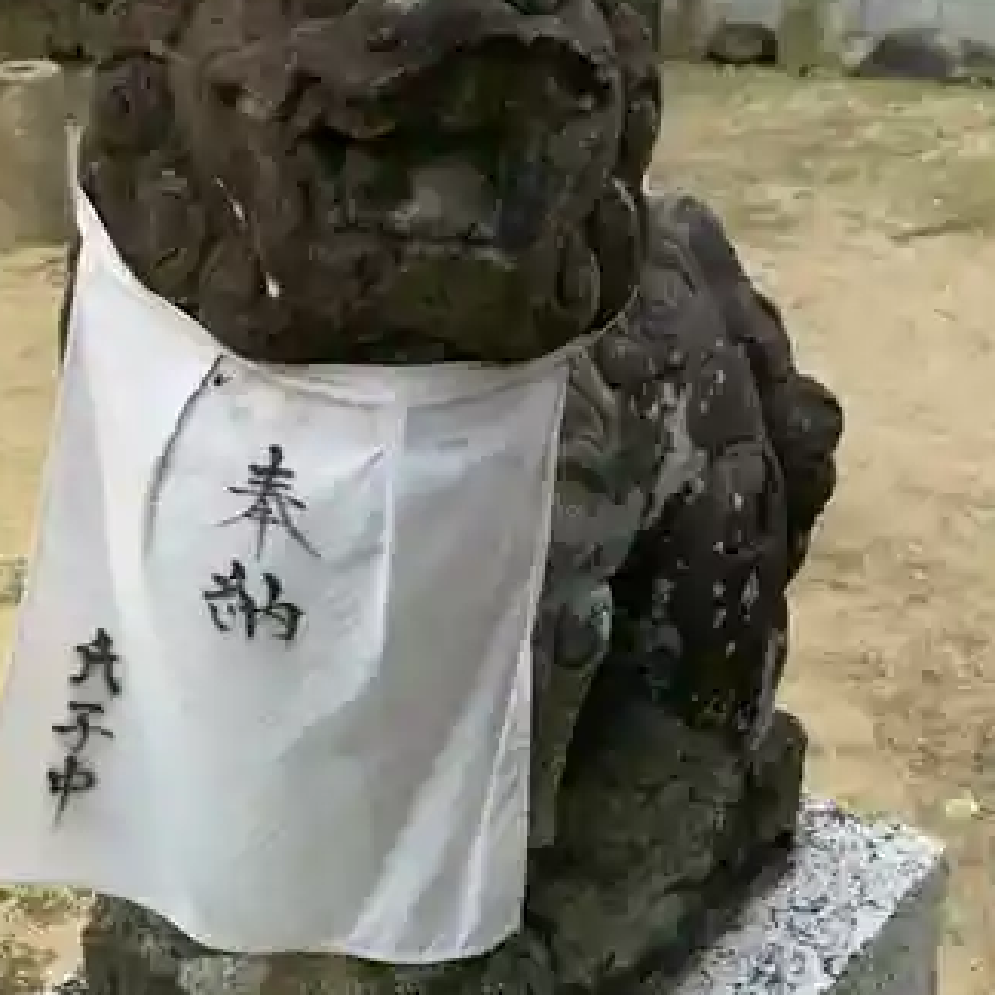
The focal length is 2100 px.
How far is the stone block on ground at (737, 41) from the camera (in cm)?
714.8
